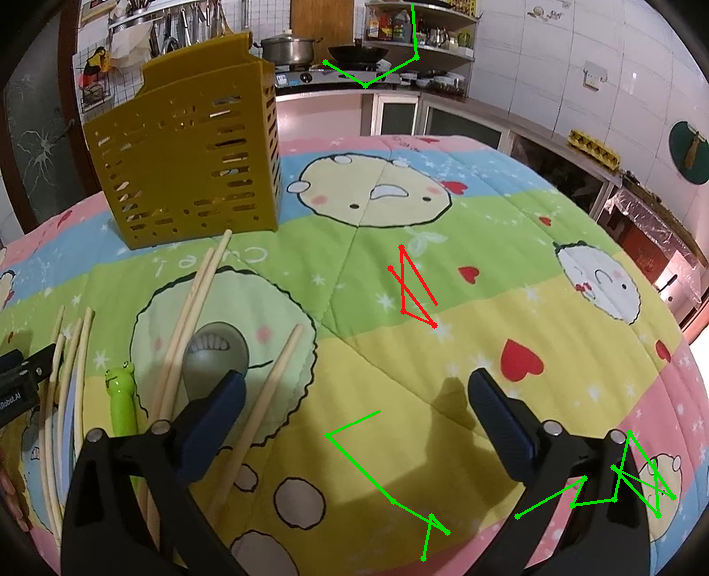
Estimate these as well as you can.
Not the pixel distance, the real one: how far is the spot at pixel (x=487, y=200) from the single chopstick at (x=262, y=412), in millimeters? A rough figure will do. Approx. 256 mm
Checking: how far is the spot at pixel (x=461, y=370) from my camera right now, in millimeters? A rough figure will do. Approx. 123 mm
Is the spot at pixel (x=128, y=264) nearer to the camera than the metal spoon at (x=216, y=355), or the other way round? The metal spoon at (x=216, y=355)
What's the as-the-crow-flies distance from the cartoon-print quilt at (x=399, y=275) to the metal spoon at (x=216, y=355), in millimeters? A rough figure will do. Approx. 114 mm
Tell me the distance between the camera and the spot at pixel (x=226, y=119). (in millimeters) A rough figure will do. Approx. 136 mm
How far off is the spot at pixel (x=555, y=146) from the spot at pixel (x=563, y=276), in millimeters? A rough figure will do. Approx. 1088 mm
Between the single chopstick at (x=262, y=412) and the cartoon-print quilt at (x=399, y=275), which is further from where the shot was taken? The cartoon-print quilt
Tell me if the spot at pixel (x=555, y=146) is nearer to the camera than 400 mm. No
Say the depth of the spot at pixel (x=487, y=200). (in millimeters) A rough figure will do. Approx. 235 mm
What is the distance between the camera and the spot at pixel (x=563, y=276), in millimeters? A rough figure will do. Approx. 165 mm
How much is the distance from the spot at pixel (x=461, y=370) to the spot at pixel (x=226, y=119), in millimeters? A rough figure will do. Approx. 202 mm
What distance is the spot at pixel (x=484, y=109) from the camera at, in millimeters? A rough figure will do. Approx. 1008 mm
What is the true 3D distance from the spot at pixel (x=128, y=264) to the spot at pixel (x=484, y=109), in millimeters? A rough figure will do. Approx. 1455 mm
